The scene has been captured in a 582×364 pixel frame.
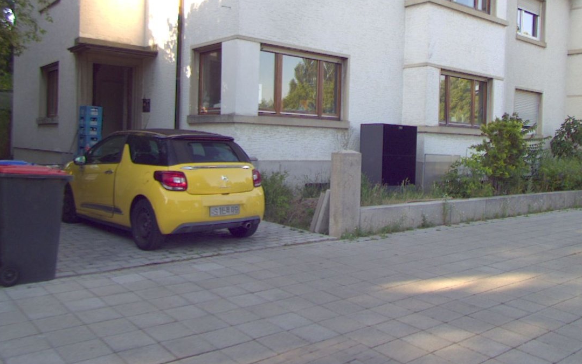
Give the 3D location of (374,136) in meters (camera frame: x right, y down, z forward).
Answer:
(1.78, -0.94, 11.34)

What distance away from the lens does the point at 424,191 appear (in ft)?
33.9

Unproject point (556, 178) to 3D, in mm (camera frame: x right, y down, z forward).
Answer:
(6661, -85, 13249)

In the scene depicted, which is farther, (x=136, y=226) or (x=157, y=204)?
(x=136, y=226)

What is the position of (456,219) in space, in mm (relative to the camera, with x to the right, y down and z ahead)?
(2979, 641, 9613)

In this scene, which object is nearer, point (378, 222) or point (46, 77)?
point (378, 222)

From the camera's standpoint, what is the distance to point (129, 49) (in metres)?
12.2

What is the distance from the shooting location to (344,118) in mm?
11976

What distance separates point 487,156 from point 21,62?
45.3 ft

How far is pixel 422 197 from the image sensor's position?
30.8 ft

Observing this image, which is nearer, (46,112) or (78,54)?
(78,54)

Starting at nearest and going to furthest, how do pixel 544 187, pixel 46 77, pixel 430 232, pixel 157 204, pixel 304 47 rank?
pixel 157 204 < pixel 430 232 < pixel 304 47 < pixel 544 187 < pixel 46 77

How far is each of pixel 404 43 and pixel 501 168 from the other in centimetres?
395

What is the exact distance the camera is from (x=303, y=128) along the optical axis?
11145 millimetres

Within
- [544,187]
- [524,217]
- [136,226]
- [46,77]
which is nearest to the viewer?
[136,226]

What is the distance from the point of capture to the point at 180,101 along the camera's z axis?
11738 millimetres

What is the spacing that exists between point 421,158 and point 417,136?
0.51 metres

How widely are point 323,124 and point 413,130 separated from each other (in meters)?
2.12

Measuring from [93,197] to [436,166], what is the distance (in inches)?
322

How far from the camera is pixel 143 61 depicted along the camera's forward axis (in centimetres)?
1328

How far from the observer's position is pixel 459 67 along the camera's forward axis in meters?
13.3

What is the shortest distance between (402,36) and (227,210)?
8008mm

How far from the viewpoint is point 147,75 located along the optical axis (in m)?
13.1
